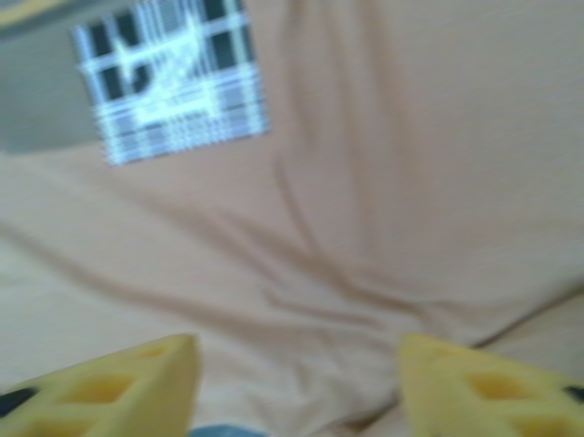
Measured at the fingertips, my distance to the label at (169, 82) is 11.1 centimeters.
